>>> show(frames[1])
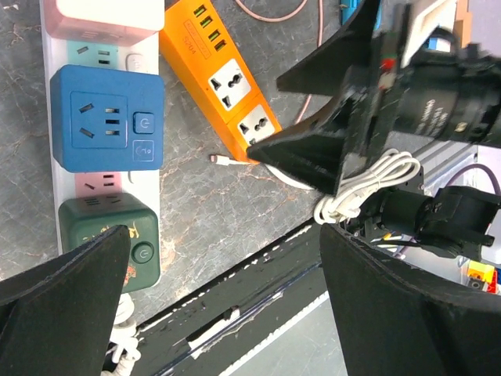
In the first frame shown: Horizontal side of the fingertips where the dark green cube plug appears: left
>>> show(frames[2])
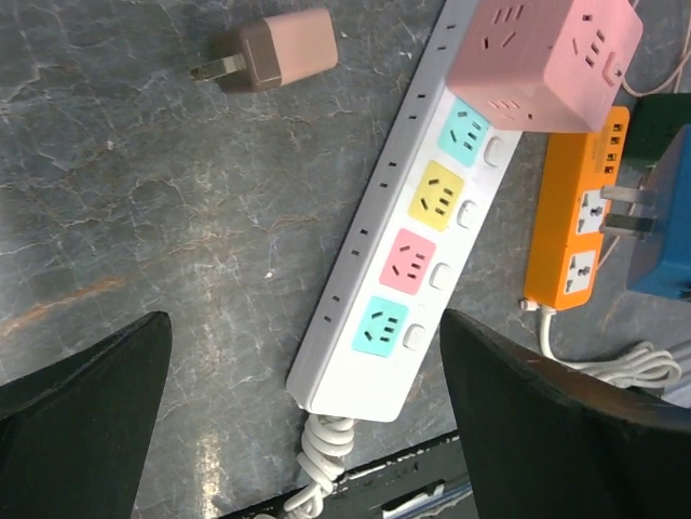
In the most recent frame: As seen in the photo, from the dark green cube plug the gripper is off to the left.
